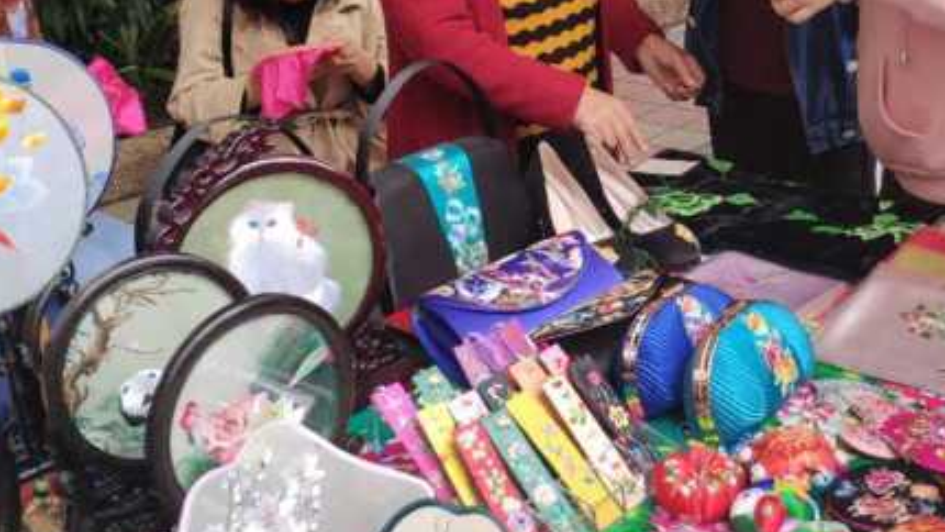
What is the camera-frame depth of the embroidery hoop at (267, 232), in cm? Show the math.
Edges: (188, 217), (383, 290)
True size parallel to the image plane ≈ 22.4 cm
Apparent size = √((383 - 188)² + (290 - 217)²) = 208 px
Focal length ≈ 1330 px
Depth = focal length · true size / apparent size = 1330 · 22.4 / 208 = 143.2 cm
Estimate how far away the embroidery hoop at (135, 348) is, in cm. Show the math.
Edges: (186, 255), (69, 468)
True size parallel to the image plane ≈ 21.4 cm
Apparent size = √((186 - 69)² + (468 - 255)²) = 243 px
Depth = focal length · true size / apparent size = 1330 · 21.4 / 243 = 117.1 cm
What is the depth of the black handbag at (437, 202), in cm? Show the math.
Edges: (404, 66), (501, 259)
True size parallel to the image plane ≈ 28.1 cm
Apparent size = √((501 - 404)² + (259 - 66)²) = 216 px
Depth = focal length · true size / apparent size = 1330 · 28.1 / 216 = 173.0 cm
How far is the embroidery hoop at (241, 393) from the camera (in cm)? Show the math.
Edges: (145, 440), (350, 341)
True size parallel to the image plane ≈ 19.5 cm
Apparent size = √((350 - 145)² + (440 - 341)²) = 228 px
Depth = focal length · true size / apparent size = 1330 · 19.5 / 228 = 113.8 cm
